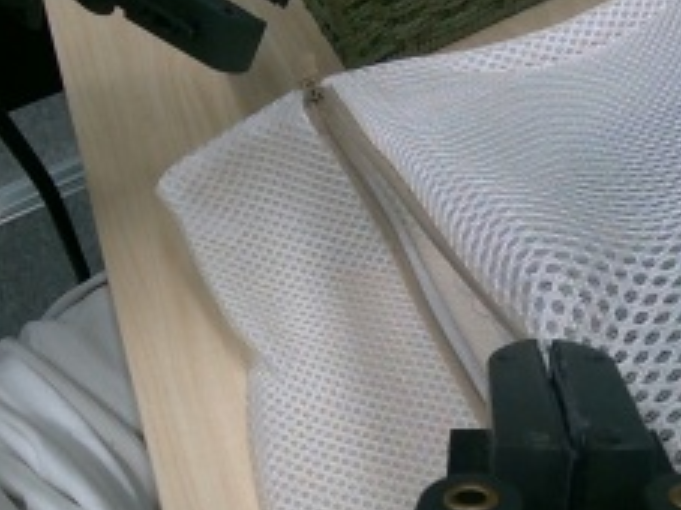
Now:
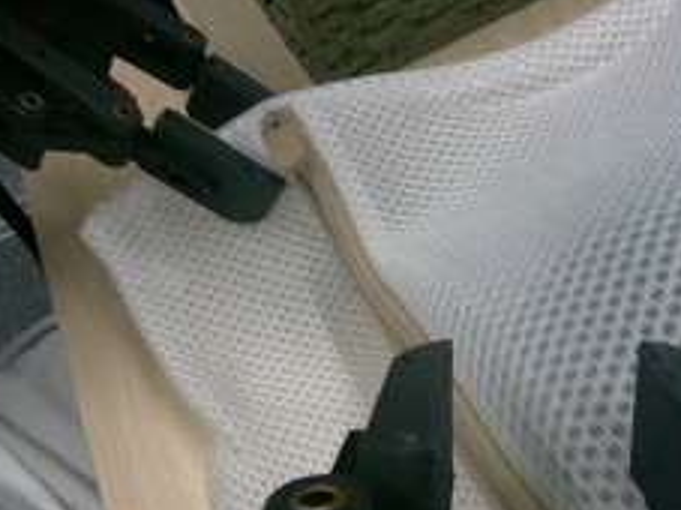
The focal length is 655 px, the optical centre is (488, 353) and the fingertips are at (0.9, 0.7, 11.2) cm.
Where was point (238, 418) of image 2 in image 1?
[276, 344]
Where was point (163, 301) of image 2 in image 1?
[220, 249]
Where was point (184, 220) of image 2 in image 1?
[239, 180]
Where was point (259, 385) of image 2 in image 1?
[296, 318]
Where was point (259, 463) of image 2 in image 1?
[291, 382]
